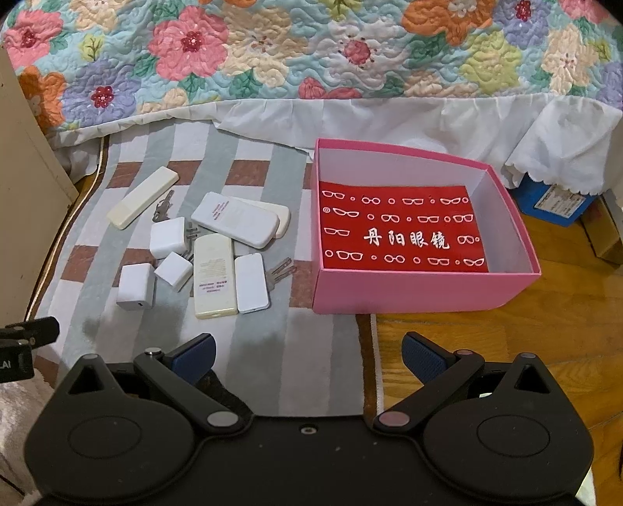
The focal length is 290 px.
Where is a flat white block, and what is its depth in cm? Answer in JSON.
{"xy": [251, 288], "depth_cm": 35.9}
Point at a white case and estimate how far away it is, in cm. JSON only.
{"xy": [235, 224], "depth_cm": 38.6}
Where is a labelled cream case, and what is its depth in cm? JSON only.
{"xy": [215, 274], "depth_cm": 36.4}
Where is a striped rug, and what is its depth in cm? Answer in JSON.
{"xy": [249, 366], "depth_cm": 32.5}
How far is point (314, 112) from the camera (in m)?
0.444
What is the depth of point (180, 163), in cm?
49.4
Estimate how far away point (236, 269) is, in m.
0.374
